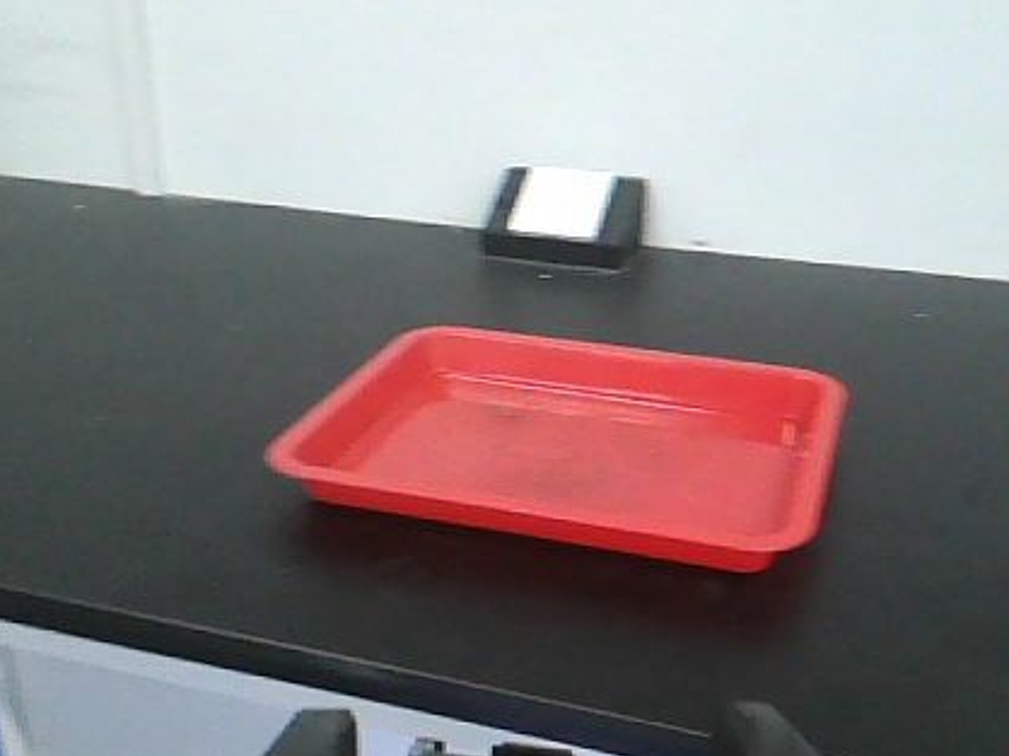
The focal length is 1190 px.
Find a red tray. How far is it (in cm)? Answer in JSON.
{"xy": [655, 452], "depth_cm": 81.8}
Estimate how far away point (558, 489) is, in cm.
76.6
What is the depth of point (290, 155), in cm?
131.6
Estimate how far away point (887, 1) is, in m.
1.07
